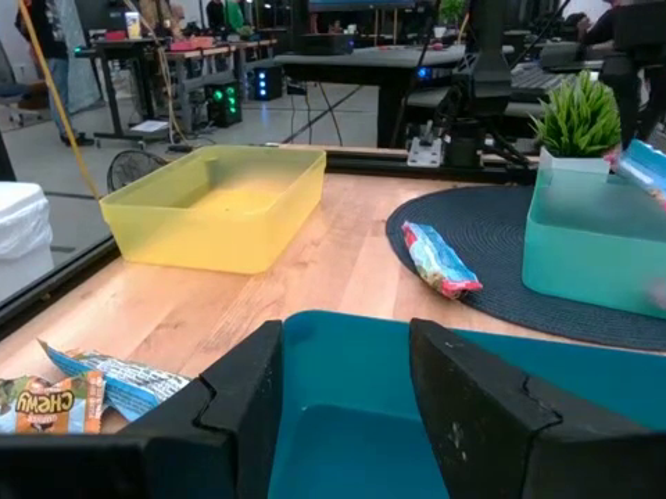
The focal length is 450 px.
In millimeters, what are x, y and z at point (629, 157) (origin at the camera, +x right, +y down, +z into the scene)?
(279, -87, 442)

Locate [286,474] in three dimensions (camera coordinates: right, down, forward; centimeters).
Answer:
(-2.7, 12.8, 25.2)

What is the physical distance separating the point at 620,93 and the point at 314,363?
378 millimetres

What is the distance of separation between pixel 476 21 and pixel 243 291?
1.639 ft

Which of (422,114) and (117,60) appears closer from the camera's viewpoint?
(422,114)

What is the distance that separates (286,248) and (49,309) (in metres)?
0.242

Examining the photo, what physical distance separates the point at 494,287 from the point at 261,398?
1.286 ft

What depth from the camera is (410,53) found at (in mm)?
1174

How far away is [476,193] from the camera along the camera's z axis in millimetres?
655

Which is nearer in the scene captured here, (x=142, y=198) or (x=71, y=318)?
(x=71, y=318)

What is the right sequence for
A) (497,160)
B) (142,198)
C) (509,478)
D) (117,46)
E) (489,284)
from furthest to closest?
(117,46) > (497,160) > (142,198) > (489,284) > (509,478)

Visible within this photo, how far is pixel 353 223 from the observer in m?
0.562

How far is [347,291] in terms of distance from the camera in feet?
1.391

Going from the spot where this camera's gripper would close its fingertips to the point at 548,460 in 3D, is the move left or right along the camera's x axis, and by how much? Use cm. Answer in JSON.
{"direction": "right", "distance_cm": 2.4}

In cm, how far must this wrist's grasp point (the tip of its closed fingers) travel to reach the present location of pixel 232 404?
4.9

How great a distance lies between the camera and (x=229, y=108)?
4.162 meters

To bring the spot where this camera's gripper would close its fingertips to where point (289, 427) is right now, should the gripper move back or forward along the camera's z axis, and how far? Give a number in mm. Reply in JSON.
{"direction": "forward", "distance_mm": 165}

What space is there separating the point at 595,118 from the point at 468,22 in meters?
0.226

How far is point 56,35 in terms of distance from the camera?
3.287 meters

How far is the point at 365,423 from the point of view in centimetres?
28.6

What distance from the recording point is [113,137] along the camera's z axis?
141.07 inches

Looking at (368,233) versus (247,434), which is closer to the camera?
(247,434)

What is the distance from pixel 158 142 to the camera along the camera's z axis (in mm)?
3674

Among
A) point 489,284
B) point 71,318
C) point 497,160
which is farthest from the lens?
point 497,160

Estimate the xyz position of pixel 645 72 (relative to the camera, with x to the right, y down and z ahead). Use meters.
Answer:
(0.281, -0.159, 0.423)

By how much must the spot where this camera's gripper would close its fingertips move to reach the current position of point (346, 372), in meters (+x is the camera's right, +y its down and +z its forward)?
(0.006, 0.059, 0.179)

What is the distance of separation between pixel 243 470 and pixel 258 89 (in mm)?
4957
